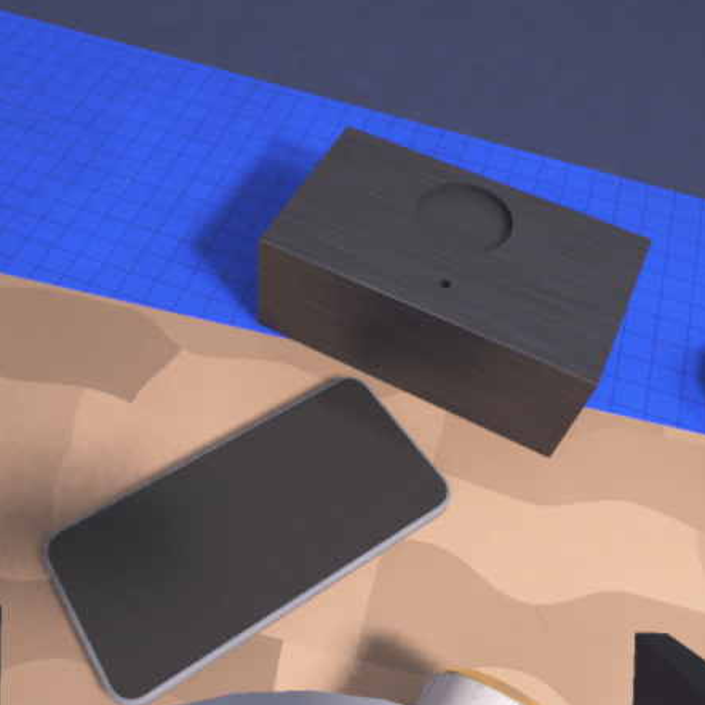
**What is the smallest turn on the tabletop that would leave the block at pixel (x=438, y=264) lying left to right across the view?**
26 degrees

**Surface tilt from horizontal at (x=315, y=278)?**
90 degrees

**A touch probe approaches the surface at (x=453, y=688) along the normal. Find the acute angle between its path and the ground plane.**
40 degrees

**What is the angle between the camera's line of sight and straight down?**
36 degrees

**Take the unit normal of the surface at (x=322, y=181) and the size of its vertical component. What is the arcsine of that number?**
90 degrees

